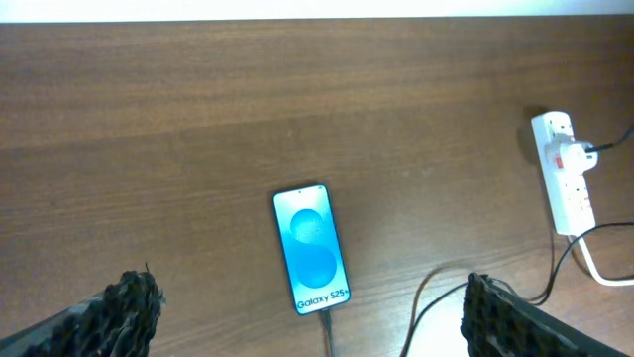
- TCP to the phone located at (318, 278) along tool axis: 24.7cm.
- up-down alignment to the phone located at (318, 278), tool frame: Down by 22.5cm.
